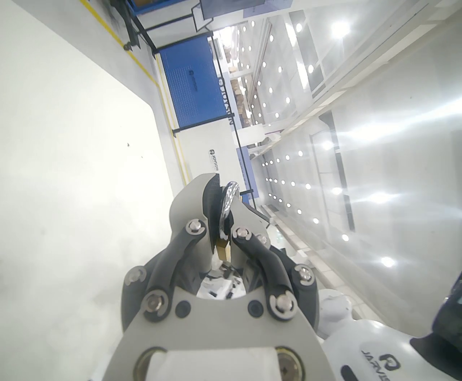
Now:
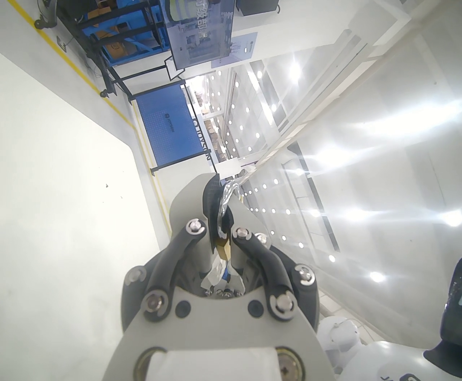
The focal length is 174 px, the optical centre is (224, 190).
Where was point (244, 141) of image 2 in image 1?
[272, 106]
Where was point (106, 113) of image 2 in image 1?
[130, 68]
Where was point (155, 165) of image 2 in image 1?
[177, 126]
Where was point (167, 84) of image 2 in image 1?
[193, 36]
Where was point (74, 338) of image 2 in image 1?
[99, 274]
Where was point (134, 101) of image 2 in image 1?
[158, 54]
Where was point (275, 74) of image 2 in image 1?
[317, 29]
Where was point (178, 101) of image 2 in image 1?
[204, 57]
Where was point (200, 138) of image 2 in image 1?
[224, 99]
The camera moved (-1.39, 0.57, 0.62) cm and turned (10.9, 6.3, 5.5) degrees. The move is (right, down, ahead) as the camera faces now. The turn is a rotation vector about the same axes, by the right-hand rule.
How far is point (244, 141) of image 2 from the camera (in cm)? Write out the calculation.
Same point in image 1: (272, 106)
Lens distortion: small
Corrected for the turn = (272, 106) rotated by (-10.9, -6.3, -5.5) degrees = (243, 142)
Parallax in x = 243 - 244 = -1 px, too small to triangulate
Depth: about 646.9 cm
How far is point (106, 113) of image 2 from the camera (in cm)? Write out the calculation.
Same point in image 1: (130, 68)
Lens distortion: too large to triangulate
Depth: about 215.1 cm
